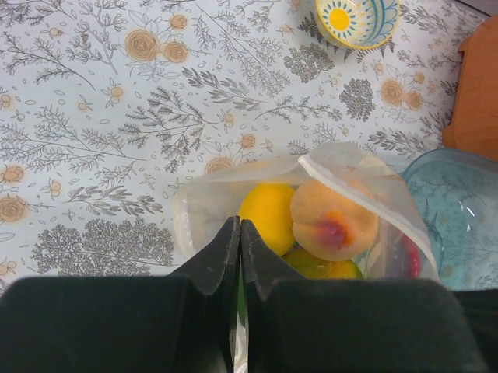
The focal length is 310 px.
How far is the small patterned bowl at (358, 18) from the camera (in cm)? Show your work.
True span ≈ 10.9 cm
Opposite edges: (317, 25), (397, 25)
Apparent span = 397 - 317 = 80 px
Distance from the camera = focal length × true span / apparent span = 310 × 10.9 / 80 = 42.2 cm
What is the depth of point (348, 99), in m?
0.437
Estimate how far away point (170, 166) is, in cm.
37.6
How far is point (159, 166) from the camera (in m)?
0.373
